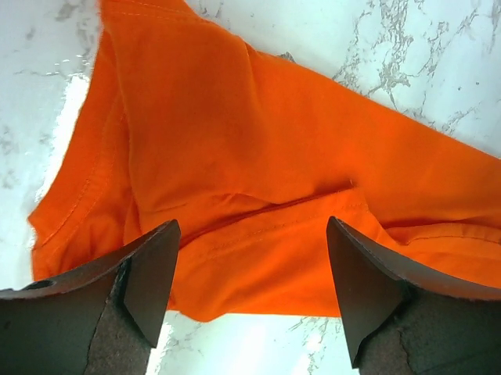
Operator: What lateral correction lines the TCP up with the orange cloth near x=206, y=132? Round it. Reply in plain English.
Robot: Best guess: 1 inch to the left.
